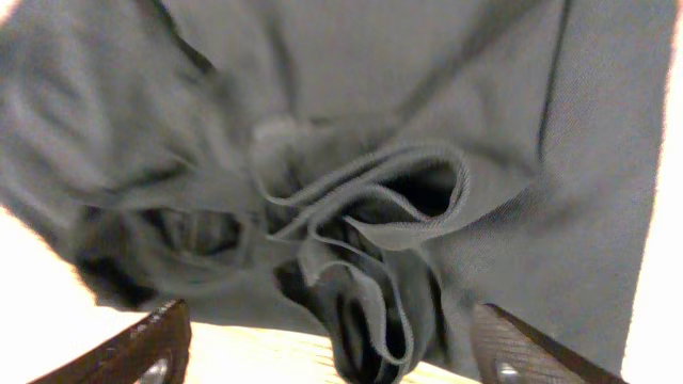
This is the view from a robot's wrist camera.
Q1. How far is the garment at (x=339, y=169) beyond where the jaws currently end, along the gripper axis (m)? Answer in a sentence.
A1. In the pointing direction, the distance still to close between the jaws and the garment at (x=339, y=169) is 0.097 m.

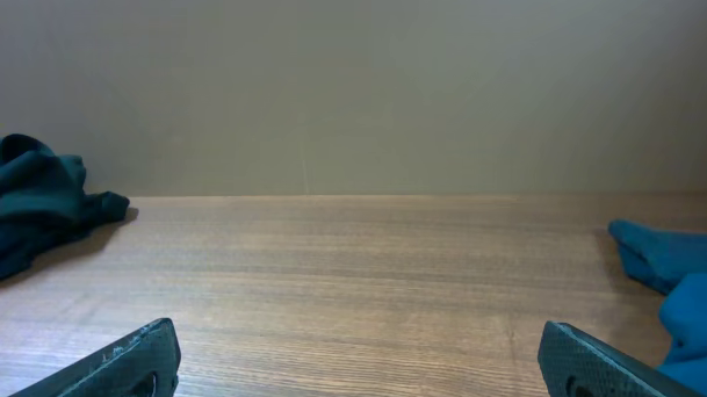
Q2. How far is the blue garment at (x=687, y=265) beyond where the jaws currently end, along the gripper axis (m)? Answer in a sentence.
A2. In the pointing direction, the distance still to close between the jaws and the blue garment at (x=687, y=265) is 0.209 m.

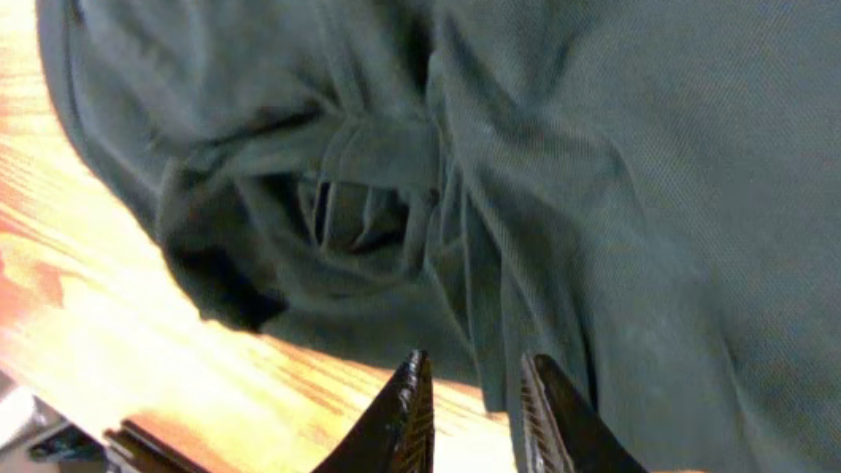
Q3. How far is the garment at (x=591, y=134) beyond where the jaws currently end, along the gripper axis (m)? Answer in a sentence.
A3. In the pointing direction, the distance still to close between the jaws and the garment at (x=591, y=134) is 0.076 m.

